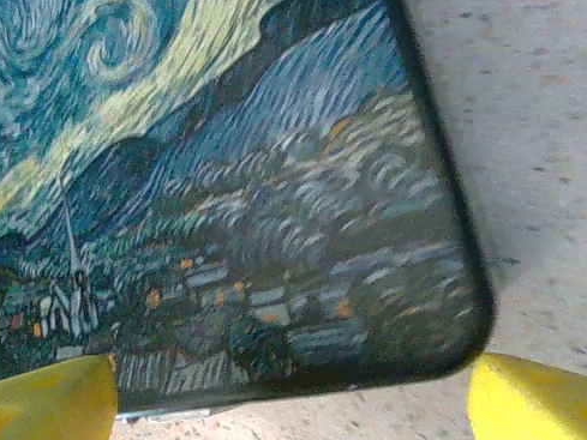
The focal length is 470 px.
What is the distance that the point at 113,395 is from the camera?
0.095m

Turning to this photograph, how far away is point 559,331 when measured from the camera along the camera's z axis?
15.3 centimetres

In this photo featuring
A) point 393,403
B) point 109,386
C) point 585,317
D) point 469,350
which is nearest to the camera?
point 109,386

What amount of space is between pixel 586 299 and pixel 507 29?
9.5cm

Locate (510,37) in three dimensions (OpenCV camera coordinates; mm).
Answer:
(76, -64, 163)

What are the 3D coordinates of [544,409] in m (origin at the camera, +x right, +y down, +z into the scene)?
(0.036, 0.027, 0.069)

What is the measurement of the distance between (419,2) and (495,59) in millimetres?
37

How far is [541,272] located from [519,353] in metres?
0.028

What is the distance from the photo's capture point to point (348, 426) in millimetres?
182

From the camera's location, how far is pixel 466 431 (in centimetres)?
16.4

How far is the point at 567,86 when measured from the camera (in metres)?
0.155

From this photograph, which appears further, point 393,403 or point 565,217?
point 393,403

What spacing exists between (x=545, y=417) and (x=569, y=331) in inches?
3.90

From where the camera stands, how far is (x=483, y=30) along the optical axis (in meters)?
0.167

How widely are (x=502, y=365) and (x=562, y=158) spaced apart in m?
0.099

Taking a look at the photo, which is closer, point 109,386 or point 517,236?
point 109,386

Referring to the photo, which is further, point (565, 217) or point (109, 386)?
point (565, 217)

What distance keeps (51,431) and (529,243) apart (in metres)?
0.147

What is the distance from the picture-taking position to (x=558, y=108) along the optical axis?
15.6cm

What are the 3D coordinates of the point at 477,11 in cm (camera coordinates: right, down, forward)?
(6.7, -7.6, 16.8)

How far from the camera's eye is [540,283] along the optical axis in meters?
0.156

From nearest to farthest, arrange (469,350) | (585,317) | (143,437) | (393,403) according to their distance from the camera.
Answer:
(469,350) → (585,317) → (393,403) → (143,437)

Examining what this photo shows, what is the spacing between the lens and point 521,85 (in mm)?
161
